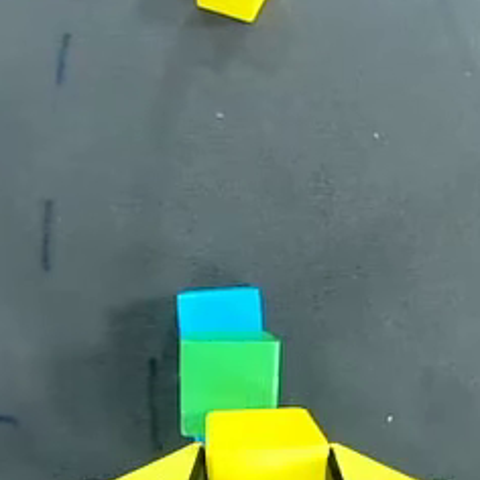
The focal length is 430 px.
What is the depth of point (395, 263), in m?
0.194
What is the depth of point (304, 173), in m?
0.188
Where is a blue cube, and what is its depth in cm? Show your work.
Position in the image: (208, 310)
Endpoints: (177, 312), (261, 312)
Apparent size = 261 − 177 = 84 px
Real size ≈ 3.0 cm
Depth = focal length × real size ÷ apparent size = 430 × 3.0 ÷ 84 = 15.4 cm
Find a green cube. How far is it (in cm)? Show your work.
Position in the image: (226, 375)
Endpoints: (180, 386), (277, 386)
Apparent size = 277 − 180 = 97 px
Real size ≈ 3.0 cm
Depth = focal length × real size ÷ apparent size = 430 × 3.0 ÷ 97 = 13.3 cm
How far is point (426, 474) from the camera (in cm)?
19.8
